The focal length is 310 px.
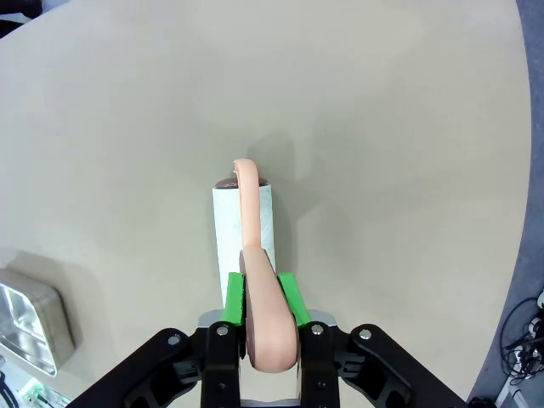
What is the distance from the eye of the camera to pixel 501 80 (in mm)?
196

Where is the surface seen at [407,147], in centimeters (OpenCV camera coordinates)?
(10.6, -4.9, 22.5)

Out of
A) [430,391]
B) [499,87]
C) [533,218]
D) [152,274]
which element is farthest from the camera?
[533,218]

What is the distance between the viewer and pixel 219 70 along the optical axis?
0.24m

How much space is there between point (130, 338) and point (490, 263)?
39.0 centimetres

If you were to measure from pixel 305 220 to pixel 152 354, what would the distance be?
0.584 feet

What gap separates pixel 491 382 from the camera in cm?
118.1

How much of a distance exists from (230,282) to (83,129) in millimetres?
253

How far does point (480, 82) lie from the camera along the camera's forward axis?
20.1cm

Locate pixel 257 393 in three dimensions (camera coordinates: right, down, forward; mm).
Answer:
(-18, 203, 298)

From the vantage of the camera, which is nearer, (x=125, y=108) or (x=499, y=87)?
(x=499, y=87)

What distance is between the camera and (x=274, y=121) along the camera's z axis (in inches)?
9.42

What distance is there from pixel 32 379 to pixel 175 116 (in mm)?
599

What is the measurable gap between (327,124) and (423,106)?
8.0cm

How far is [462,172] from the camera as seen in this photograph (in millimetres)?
219

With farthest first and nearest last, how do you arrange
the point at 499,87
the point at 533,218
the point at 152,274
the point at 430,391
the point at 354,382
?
the point at 533,218 → the point at 152,274 → the point at 499,87 → the point at 354,382 → the point at 430,391

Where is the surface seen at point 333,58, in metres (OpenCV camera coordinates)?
(0.048, -0.120, 0.221)

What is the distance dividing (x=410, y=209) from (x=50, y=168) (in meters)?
0.38

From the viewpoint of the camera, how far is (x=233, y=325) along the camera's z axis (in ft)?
0.36

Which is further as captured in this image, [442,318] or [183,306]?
[183,306]

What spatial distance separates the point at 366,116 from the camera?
0.741ft

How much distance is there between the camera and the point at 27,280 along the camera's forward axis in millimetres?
321

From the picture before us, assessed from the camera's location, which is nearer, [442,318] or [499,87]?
[499,87]
